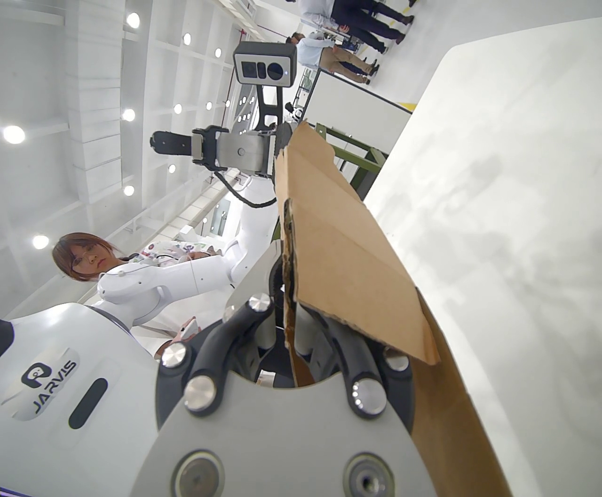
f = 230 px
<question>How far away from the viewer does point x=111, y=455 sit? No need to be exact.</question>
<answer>It's 27 cm away.</answer>
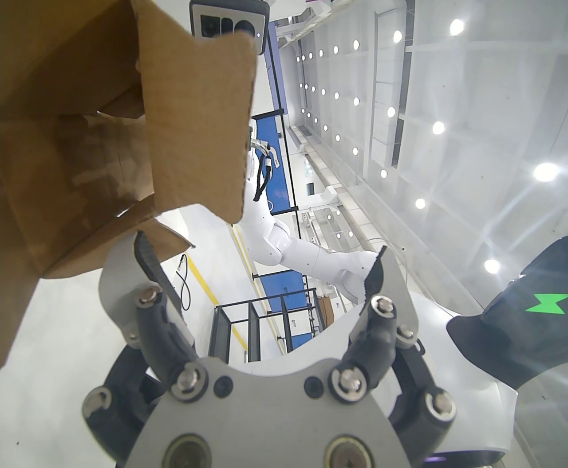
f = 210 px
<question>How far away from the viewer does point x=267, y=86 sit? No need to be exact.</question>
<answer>It's 247 cm away.</answer>
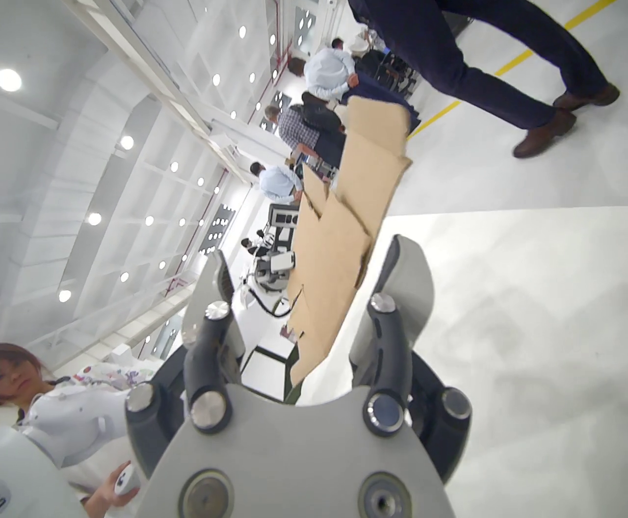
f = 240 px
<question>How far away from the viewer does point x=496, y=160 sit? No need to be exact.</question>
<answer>It's 123 cm away.</answer>
